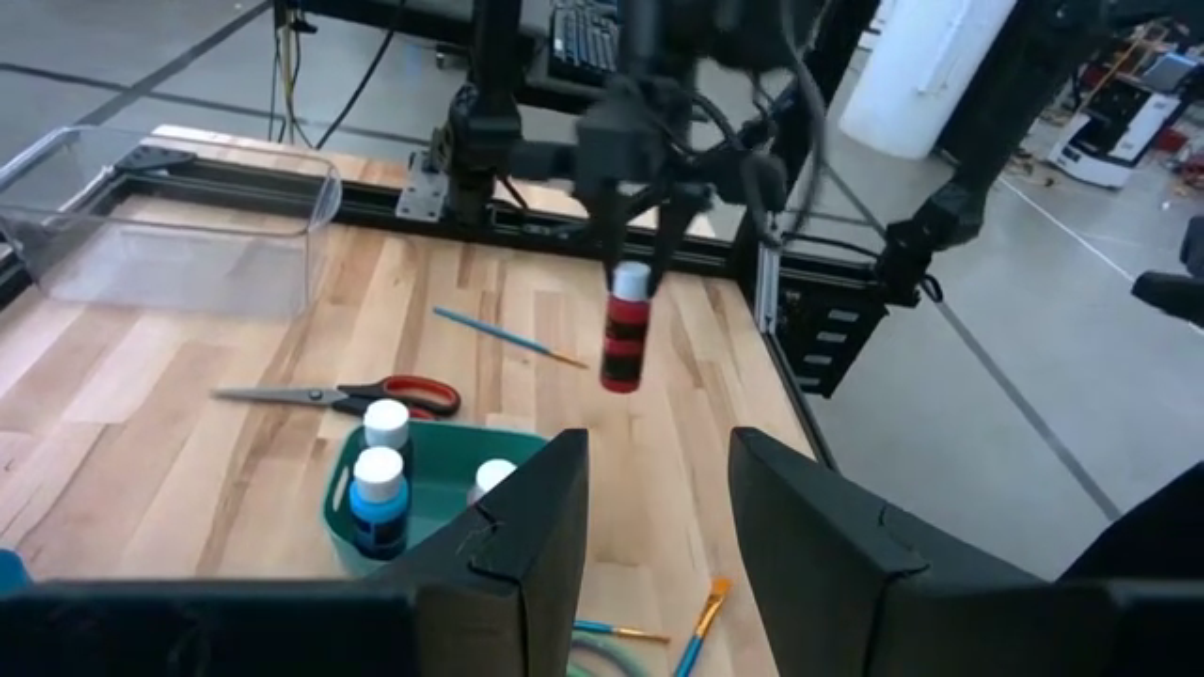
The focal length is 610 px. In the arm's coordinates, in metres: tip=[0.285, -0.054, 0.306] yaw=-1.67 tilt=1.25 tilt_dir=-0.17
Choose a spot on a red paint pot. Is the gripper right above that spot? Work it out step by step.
Red paint pot: pixel (625, 339)
Going straight down, the gripper lands: below the image
Gap right in the image ~ 0.048 m
Gap up in the image ~ 0.288 m
Image right, in the arm's axes = (cos(yaw), sin(yaw)) = (cos(-1.67), sin(-1.67)) = (-0.099, -0.995)
Image up, in the arm's axes = (-sin(yaw), cos(yaw)) = (0.995, -0.099)
Move = gap right * image right + gap up * image up = 0.048 * (-0.099, -0.995) + 0.288 * (0.995, -0.099) = (0.282, -0.076) m
Goal = tip + move = (0.285, -0.054) + (0.282, -0.076) = (0.567, -0.130) m
Length of the move = sqrt(0.282**2 + (-0.076)**2) = 0.292 m
Lined up (within 0.02 m)? 0.292 >= 0.02, so no
